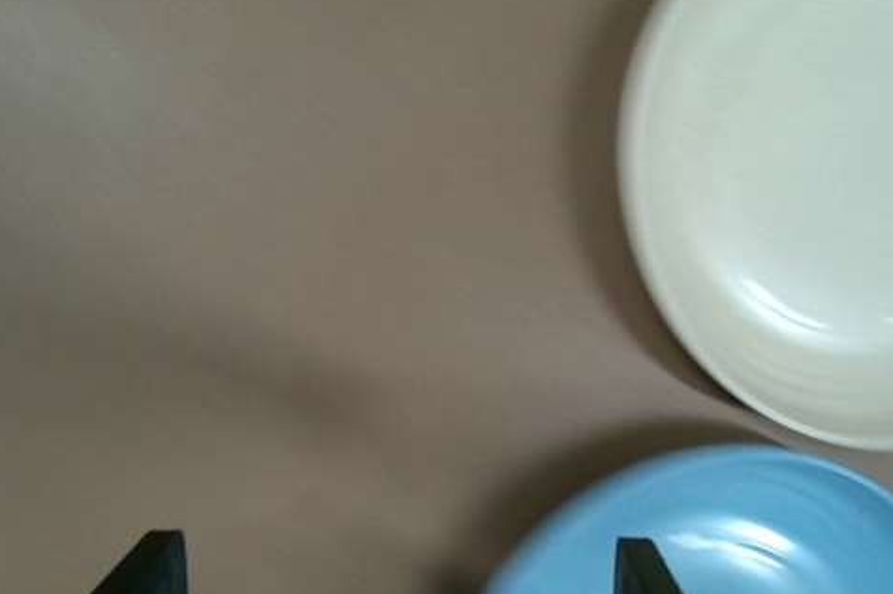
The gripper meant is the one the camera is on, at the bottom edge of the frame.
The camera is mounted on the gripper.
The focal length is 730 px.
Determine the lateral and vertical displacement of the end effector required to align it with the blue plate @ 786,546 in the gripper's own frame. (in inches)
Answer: Go 5.5 in right and 1.7 in down.
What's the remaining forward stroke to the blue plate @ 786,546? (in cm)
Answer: Still 10.8 cm.
